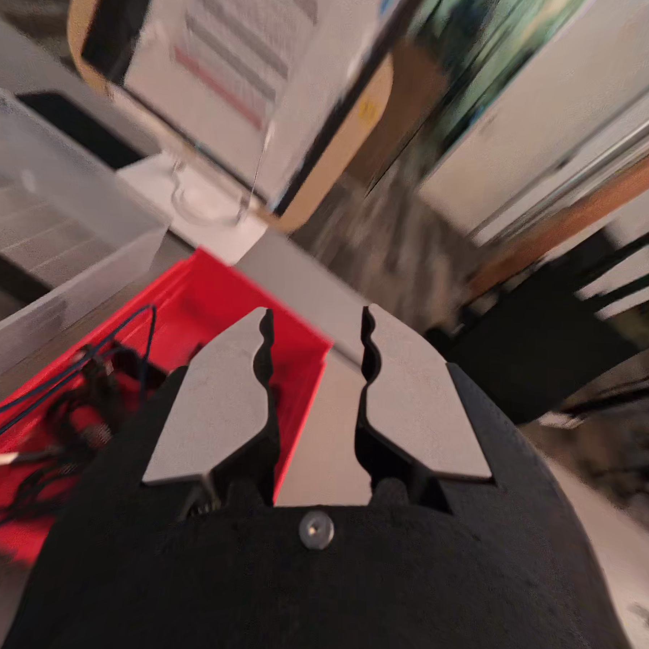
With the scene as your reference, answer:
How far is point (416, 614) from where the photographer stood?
41 mm

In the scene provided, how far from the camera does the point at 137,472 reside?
0.204ft

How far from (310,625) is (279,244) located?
601mm

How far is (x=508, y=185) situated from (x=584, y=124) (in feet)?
2.481

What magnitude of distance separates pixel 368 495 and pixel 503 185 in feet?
13.482

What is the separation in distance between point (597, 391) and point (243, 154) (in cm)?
471.7

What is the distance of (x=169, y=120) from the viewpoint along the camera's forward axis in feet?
1.176

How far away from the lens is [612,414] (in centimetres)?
353.0

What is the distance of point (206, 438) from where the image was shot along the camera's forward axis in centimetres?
7.0

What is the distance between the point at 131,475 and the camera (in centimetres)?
6.2

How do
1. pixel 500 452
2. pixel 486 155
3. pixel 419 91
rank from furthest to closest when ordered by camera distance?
pixel 486 155 > pixel 419 91 > pixel 500 452

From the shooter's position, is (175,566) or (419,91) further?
(419,91)

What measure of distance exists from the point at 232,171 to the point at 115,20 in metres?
0.187

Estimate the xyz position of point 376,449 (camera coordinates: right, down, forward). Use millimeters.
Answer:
(12, 30, 70)

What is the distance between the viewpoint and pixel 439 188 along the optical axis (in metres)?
3.646

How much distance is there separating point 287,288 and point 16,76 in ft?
1.726

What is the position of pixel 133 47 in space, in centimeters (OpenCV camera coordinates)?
(-21.9, -31.6, 33.2)

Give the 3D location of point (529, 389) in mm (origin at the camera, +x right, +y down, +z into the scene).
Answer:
(628, 201, 900)

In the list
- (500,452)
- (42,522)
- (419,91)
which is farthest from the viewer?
(419,91)

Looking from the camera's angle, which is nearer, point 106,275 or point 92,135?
point 106,275

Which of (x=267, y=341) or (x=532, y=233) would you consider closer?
(x=267, y=341)

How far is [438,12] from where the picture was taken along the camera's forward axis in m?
4.826

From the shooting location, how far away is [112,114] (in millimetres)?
518
